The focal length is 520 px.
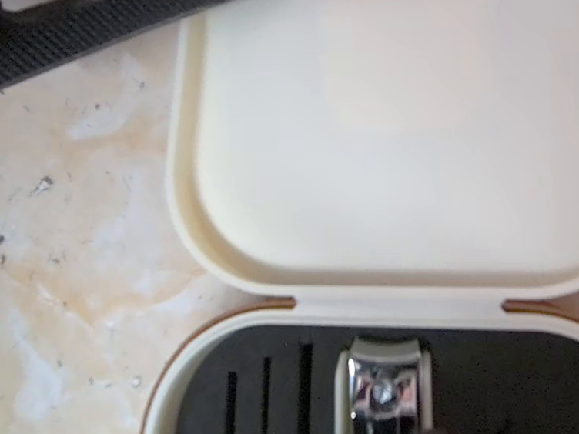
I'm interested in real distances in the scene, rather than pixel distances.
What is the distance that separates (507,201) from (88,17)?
0.315 feet

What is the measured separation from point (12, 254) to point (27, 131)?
32 mm

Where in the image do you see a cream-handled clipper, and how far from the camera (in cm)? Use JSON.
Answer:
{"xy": [386, 399], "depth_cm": 10.2}

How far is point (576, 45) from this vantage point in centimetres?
10.7

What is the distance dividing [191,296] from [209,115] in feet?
0.14

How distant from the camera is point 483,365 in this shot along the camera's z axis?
0.10 meters

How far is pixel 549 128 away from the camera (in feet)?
0.35

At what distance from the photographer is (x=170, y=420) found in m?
0.12

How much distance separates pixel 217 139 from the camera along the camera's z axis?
13.2 cm

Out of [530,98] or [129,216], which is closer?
[530,98]

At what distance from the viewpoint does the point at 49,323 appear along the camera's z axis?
0.493ft

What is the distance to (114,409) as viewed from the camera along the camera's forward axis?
5.60 inches

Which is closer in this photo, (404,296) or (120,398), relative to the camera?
(404,296)

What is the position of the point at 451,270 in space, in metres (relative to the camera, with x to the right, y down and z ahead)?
(0.035, 0.010, 0.107)

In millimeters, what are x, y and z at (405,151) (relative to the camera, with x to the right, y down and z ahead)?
(27, -14, 117)

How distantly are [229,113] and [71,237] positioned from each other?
0.05 m

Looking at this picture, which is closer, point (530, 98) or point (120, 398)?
point (530, 98)

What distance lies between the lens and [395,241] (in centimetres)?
11.3
